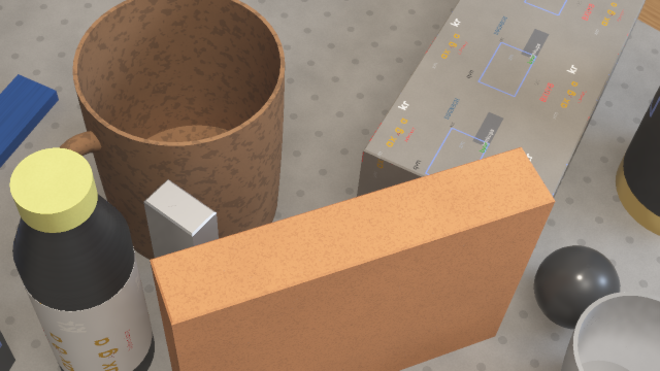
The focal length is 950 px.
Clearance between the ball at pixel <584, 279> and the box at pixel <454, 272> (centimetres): 2.2 cm
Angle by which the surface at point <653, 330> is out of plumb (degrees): 6 deg
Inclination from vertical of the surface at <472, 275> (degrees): 0 deg
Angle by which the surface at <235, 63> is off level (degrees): 89 deg
